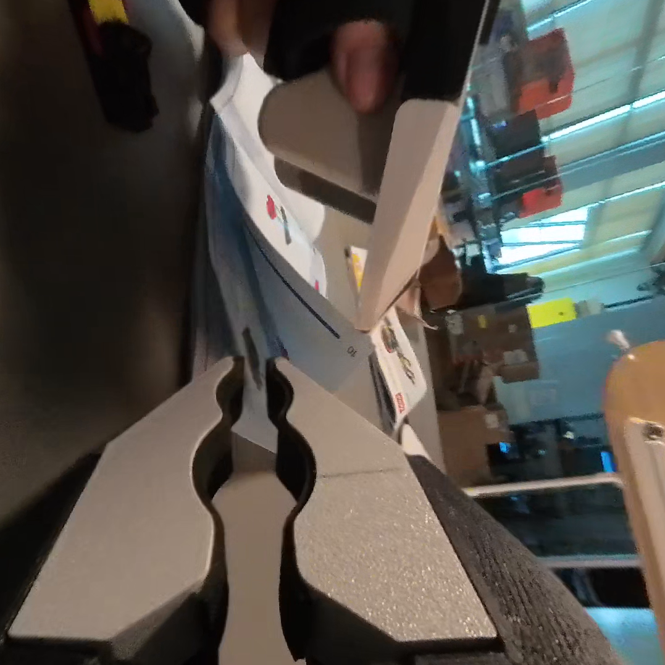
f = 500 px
Question: Report the depth value at the surface at column 205, row 475. Report lengths in centimetres. Roughly is fine. Leave out the unit.
Answer: 9

Question: Tell me how far it is between the surface at column 389, row 535 and the surface at column 222, row 12. Report lengths in centimetres. Roughly is fine. Leave out the unit.
Answer: 18

Question: Distance, the surface at column 205, row 475 to the surface at column 339, row 431? Report lengths in centimetres. Roughly is fine. Leave out the unit.
Answer: 3

Question: From this vantage point, how far off is the surface at column 389, row 535? Report lengths in centimetres. Roughly is fine. Leave out the unit.
Answer: 8

Question: Tell me the distance from the viewpoint to the surface at column 222, row 12. Report lengths in centimetres. Roughly is fine. Leave out the unit.
Answer: 18

Question: What's the range from the camera to the surface at column 425, row 515? Report lengths in centimetres. Roughly is fine. Leave out the unit.
Answer: 8

Question: The surface at column 405, row 515 and the surface at column 4, row 63: which is further from the camera?
Answer: surface at column 4, row 63

Question: What is the distance between the camera and the surface at column 339, row 431? Report lengths in centimetres. Roughly is fine. Leave out the unit.
Answer: 10

